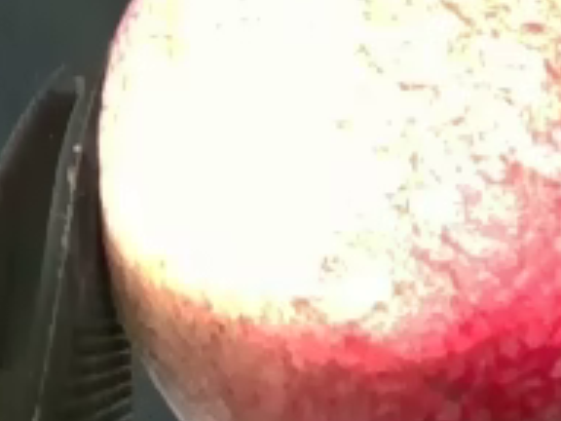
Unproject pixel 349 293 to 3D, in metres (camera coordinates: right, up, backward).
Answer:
(0.005, -0.006, -0.071)

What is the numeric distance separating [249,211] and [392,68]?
16mm

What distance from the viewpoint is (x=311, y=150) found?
2.85 inches

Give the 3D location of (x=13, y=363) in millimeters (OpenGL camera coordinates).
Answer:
(-21, -12, -78)

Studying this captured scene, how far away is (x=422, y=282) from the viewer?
0.070 metres

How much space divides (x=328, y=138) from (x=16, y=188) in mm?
35

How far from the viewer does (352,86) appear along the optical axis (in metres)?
0.073

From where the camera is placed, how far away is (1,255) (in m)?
0.086

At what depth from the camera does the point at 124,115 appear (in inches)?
3.34

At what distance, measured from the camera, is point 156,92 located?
0.082m

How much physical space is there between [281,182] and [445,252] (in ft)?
0.044

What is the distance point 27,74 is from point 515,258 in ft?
0.343

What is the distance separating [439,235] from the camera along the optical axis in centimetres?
7.0

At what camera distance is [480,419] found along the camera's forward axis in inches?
2.85

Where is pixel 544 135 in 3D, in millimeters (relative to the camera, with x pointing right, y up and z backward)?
(20, 6, -71)

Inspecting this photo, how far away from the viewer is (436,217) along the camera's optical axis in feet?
0.229
